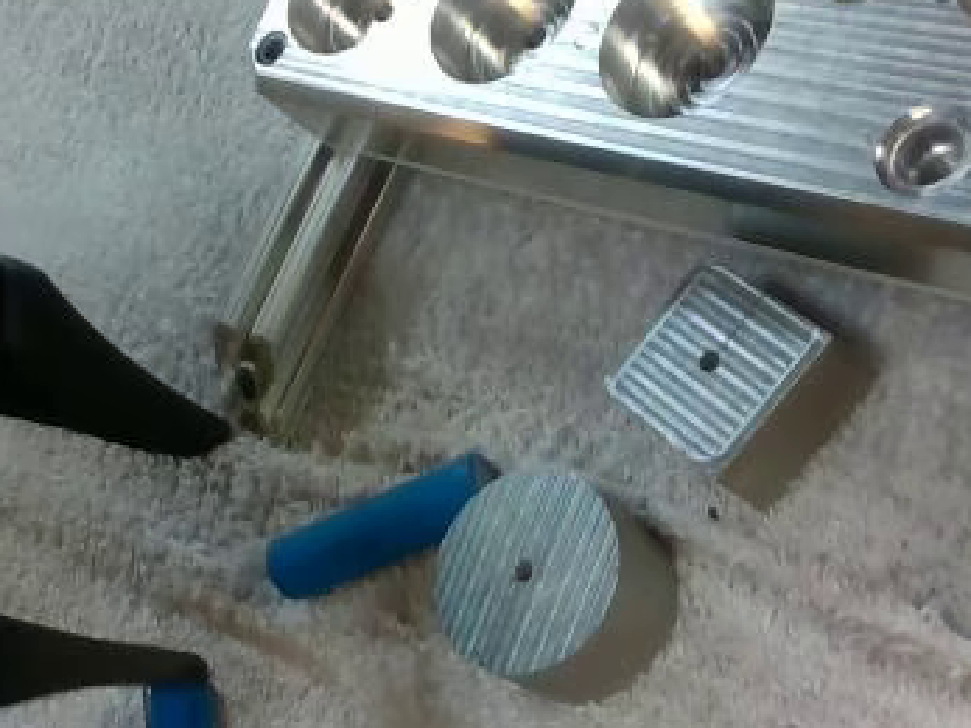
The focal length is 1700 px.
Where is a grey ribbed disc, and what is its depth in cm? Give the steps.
Location: (530, 555)
Endpoints: (528, 474), (528, 679)
Apparent size = 679 - 474 = 205 px
True size ≈ 4.8 cm
Depth = focal length * true size / apparent size = 1700 * 4.8 / 205 = 39.8 cm
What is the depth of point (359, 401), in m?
0.47
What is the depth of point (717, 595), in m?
0.39
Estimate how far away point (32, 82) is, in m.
0.61
